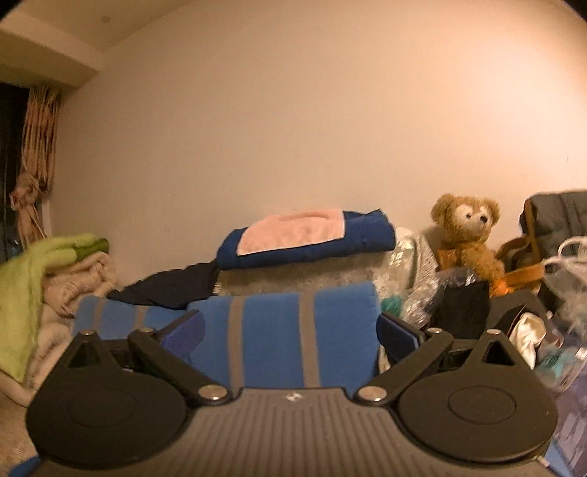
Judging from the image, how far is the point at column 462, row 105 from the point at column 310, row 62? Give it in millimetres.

Around 653 mm

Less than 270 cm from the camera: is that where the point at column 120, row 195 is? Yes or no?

Yes

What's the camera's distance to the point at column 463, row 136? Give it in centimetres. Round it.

Around 86 cm

